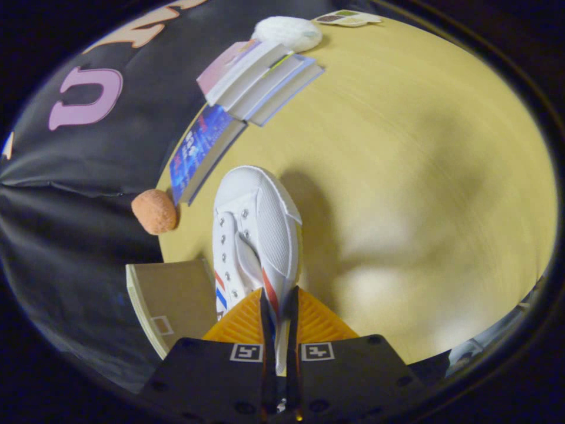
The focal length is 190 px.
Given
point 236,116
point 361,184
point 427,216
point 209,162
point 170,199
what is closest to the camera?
point 427,216

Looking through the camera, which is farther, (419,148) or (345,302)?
(345,302)

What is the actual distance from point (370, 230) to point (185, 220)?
0.431m

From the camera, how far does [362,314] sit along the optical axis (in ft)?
0.639

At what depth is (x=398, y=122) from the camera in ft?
0.556

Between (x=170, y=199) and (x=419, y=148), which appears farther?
(x=170, y=199)

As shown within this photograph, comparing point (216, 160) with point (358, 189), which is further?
point (216, 160)

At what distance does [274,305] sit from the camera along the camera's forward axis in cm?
11.2

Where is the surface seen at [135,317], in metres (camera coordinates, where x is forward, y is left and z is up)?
(0.461, 0.562, -0.454)

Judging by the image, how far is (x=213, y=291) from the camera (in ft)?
1.092

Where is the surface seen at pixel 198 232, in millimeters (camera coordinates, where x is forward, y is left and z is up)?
(410, 192, -53)

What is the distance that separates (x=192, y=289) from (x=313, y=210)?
10.66 inches

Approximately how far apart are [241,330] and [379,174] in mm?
204

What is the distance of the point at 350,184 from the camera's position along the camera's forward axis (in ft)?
0.687

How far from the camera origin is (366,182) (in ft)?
0.650

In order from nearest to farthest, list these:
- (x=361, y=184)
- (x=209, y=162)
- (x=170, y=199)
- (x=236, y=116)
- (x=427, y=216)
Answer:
1. (x=427, y=216)
2. (x=361, y=184)
3. (x=236, y=116)
4. (x=209, y=162)
5. (x=170, y=199)

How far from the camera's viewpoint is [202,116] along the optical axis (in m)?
0.383

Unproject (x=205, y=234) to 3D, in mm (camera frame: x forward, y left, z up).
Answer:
(391, 166, -54)

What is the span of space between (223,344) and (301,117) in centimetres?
29.8

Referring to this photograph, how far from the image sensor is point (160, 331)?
0.656ft

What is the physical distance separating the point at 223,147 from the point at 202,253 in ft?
0.877

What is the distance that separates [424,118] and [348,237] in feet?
0.623

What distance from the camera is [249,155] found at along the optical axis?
1.027ft
